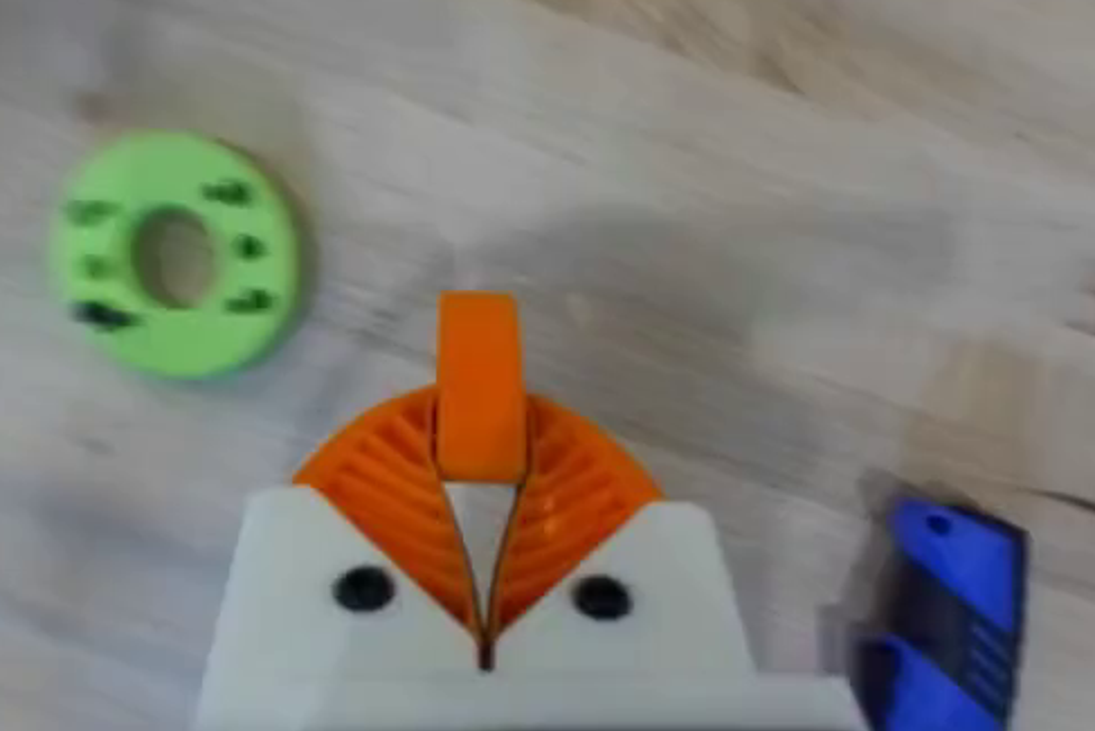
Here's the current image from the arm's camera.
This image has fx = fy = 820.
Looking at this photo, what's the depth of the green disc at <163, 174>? About 291 millimeters from the camera.
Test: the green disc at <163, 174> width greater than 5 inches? no
